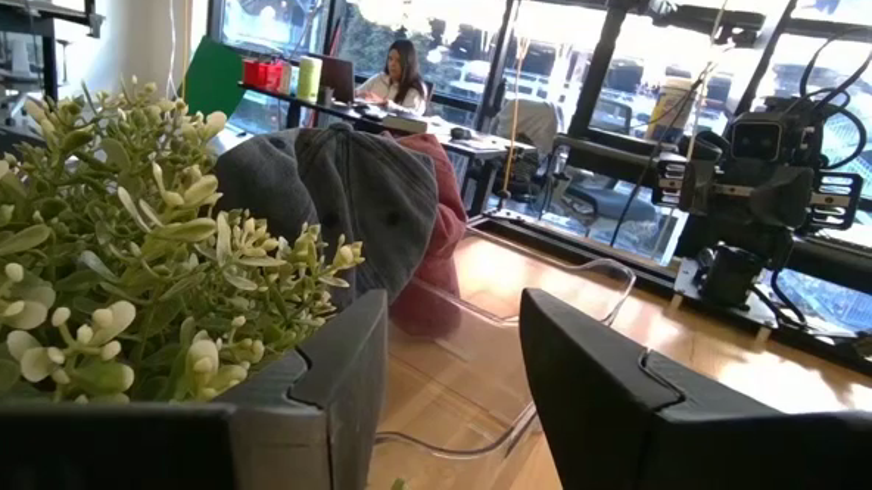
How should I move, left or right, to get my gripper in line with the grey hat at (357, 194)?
Left.
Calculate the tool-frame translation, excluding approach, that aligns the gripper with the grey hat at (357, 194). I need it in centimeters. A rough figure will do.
Left 4 centimeters; down 3 centimeters.
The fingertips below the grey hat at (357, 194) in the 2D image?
Yes.
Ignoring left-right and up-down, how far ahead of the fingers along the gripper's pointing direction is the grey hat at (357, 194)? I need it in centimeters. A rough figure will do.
20 centimeters.
